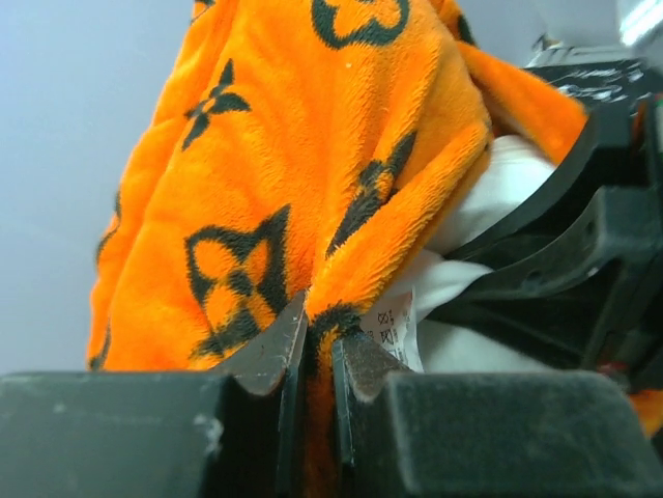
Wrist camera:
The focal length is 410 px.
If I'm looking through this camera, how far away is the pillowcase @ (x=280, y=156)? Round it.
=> The pillowcase @ (x=280, y=156) appears at a camera distance of 17 cm.
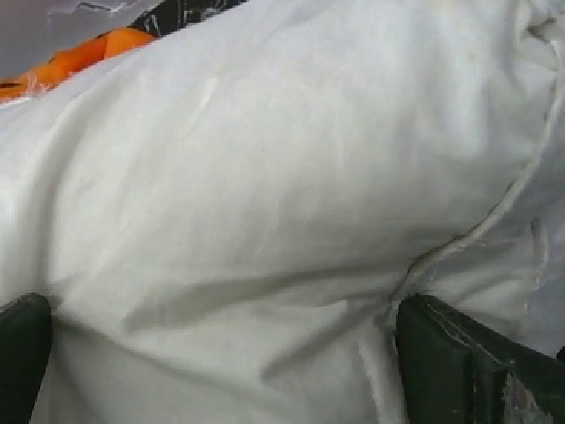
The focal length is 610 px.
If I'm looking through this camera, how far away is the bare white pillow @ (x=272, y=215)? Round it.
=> The bare white pillow @ (x=272, y=215) appears at a camera distance of 12 cm.
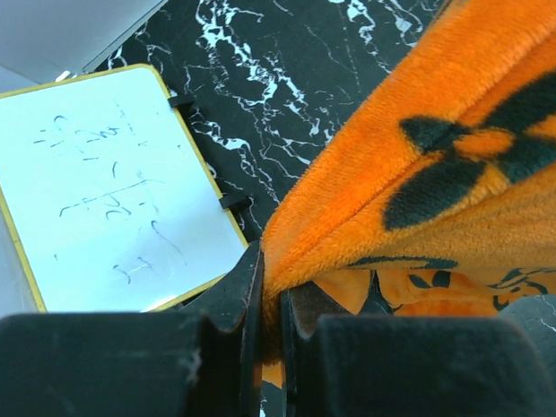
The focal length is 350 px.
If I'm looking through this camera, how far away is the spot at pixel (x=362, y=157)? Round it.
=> The spot at pixel (x=362, y=157) appears at a camera distance of 10 cm.
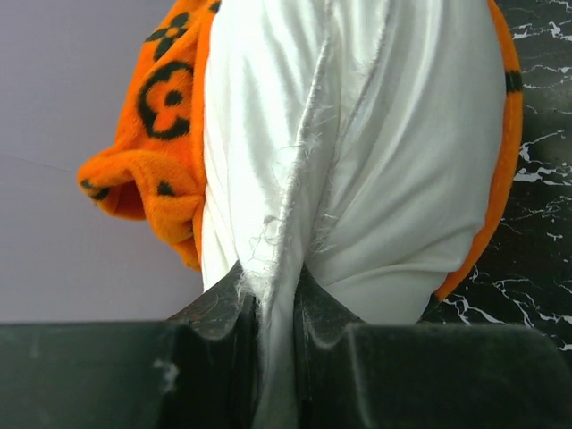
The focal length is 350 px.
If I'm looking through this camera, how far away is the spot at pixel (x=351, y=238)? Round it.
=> The spot at pixel (x=351, y=238) appears at a camera distance of 13 cm.
